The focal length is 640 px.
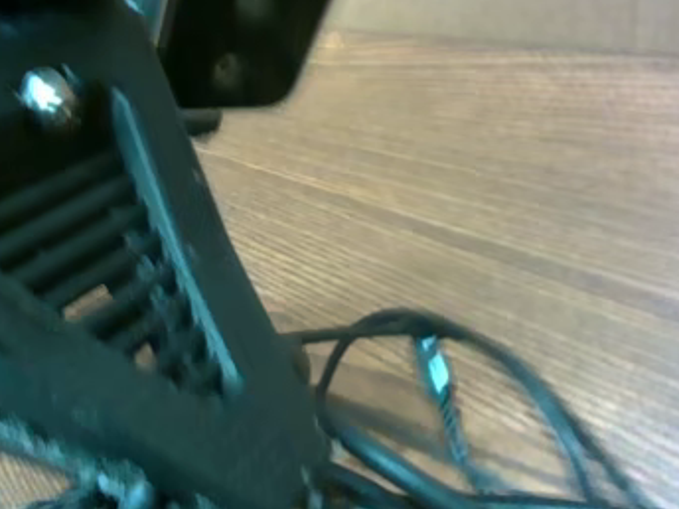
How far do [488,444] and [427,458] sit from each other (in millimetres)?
27

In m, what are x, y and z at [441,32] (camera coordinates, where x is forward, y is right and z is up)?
(0.516, 0.074, 0.169)

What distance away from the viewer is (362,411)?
32.1 centimetres

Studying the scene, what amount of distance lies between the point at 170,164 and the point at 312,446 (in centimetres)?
4.4

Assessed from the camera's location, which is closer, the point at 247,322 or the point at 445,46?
the point at 247,322

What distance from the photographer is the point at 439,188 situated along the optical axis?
0.41 m

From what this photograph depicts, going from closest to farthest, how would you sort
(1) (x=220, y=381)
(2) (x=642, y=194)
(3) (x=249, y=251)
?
1. (1) (x=220, y=381)
2. (2) (x=642, y=194)
3. (3) (x=249, y=251)

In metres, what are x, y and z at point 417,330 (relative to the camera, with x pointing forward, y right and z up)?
(0.344, 0.038, -0.040)

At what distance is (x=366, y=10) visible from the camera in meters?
0.55

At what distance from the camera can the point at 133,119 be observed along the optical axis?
9.0 centimetres

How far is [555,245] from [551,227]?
1.2 centimetres

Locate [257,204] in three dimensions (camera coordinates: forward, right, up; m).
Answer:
(0.454, -0.059, 0.036)

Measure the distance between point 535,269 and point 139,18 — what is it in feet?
0.93

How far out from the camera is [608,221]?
355mm

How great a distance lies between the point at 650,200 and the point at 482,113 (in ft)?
0.41

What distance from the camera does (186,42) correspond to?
13.3 centimetres

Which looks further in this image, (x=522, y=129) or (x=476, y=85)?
(x=476, y=85)

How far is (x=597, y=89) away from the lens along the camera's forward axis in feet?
1.39

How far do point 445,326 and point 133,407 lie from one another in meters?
0.28

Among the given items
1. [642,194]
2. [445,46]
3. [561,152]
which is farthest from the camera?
[445,46]

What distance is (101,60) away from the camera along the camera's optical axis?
0.296 ft

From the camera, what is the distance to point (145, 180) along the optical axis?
9.0cm

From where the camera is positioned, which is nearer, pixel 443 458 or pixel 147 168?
pixel 147 168
